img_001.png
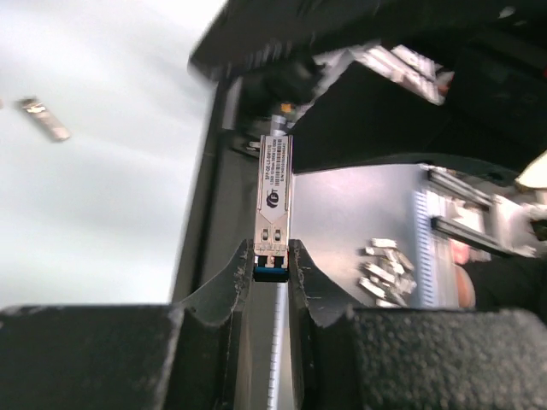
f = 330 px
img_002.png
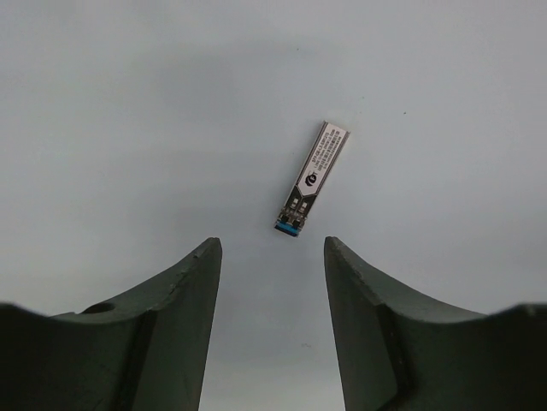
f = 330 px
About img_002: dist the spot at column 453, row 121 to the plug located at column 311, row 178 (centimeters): 7
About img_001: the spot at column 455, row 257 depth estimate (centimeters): 76
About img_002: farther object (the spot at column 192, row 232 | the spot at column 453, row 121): spot at column 192, row 232
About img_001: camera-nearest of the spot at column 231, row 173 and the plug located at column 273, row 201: plug located at column 273, row 201
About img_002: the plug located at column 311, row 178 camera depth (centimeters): 16
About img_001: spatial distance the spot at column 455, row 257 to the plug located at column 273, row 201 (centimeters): 74
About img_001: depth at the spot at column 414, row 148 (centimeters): 17
